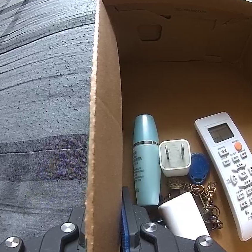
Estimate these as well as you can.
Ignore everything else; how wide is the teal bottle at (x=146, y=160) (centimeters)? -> Approx. 2.4 cm.
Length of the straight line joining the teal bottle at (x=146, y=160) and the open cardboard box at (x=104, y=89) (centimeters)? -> Approx. 8.2 cm.
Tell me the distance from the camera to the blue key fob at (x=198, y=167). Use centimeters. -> Approx. 16.4 cm.
